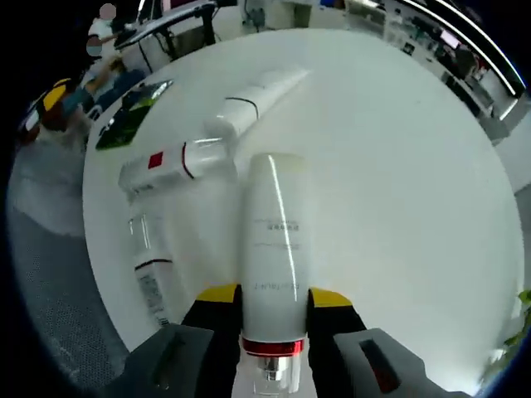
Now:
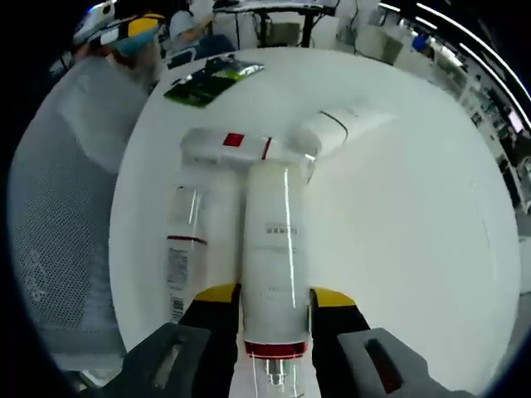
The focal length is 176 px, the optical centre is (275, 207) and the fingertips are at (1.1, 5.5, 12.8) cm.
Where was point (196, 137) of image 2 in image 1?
[128, 172]
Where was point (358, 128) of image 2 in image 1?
[268, 97]
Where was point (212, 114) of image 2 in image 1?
[138, 145]
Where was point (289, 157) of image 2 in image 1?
[204, 152]
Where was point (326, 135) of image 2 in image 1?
[236, 117]
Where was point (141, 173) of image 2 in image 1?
[101, 223]
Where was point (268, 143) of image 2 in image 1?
[184, 149]
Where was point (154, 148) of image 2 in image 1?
[103, 197]
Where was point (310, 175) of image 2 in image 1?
[231, 160]
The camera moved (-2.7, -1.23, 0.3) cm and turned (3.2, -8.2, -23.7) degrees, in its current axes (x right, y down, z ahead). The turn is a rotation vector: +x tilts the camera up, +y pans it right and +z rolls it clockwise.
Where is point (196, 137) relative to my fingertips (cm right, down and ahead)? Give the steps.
Match in image 1: (128, 172)
Lens distortion: too large to triangulate
Depth by eye ≈ 13.9 cm
Right of the camera ≈ -7.2 cm
Down from the camera ≈ -6.3 cm
Offset = (right, down, depth) − fingertips = (-7.2, -6.3, 13.9) − (1.1, 5.5, 12.8) = (-8.3, -11.8, 1.1) cm
If I closed now, would that point be between the fingertips? no
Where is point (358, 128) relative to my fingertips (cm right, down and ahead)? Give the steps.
Match in image 1: (268, 97)
Lens distortion: too large to triangulate
Depth by eye ≈ 15.4 cm
Right of the camera ≈ 8.6 cm
Down from the camera ≈ -8.2 cm
Offset = (right, down, depth) − fingertips = (8.6, -8.2, 15.4) − (1.1, 5.5, 12.8) = (7.5, -13.7, 2.6) cm
If I closed now, would that point be between the fingertips? no
